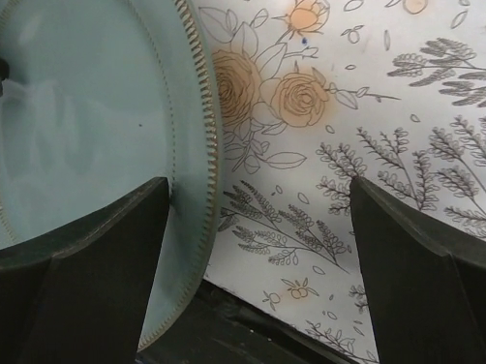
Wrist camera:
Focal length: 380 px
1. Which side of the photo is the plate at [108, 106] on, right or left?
Left.
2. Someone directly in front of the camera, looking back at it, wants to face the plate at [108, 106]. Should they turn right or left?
Right.
